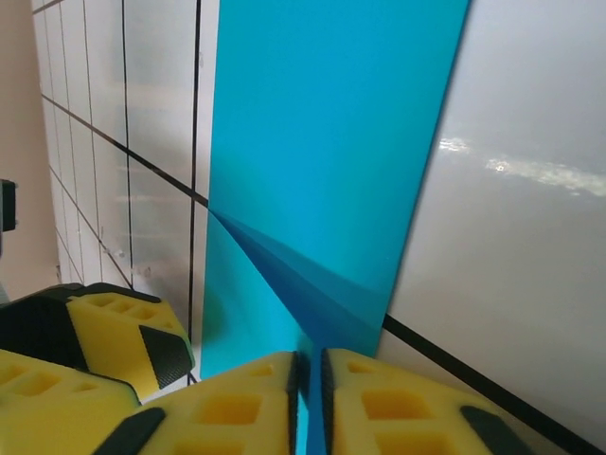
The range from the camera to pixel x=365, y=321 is 95 mm.
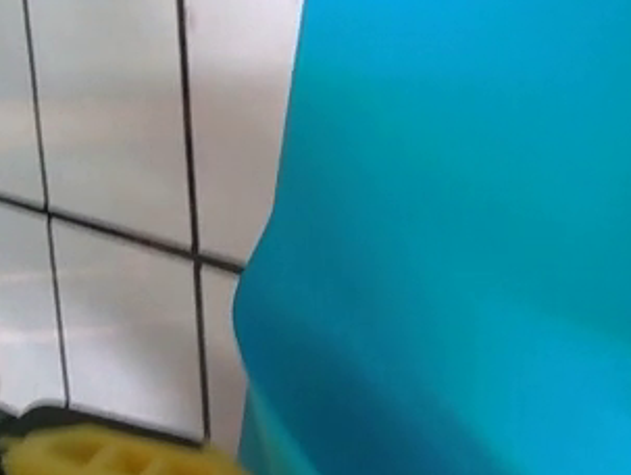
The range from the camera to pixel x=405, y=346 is 149 mm.
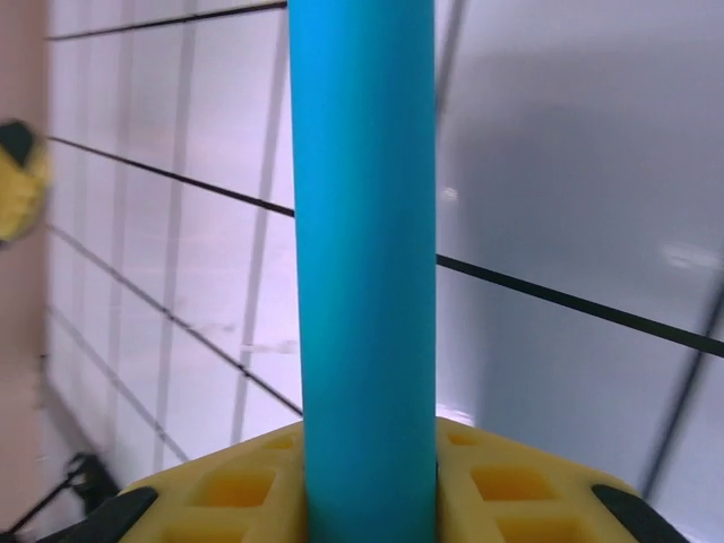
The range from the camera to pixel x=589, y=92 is 133 mm.
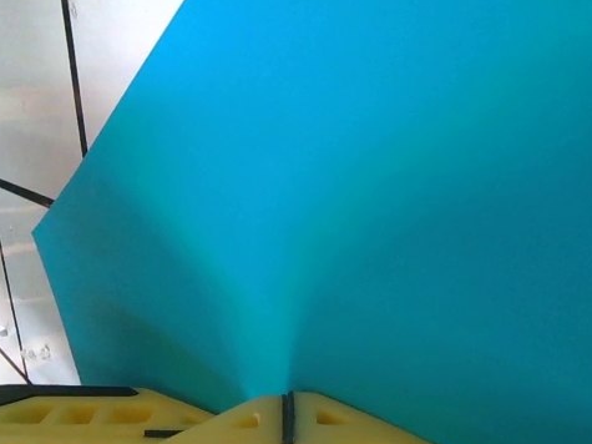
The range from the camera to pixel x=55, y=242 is 161 mm.
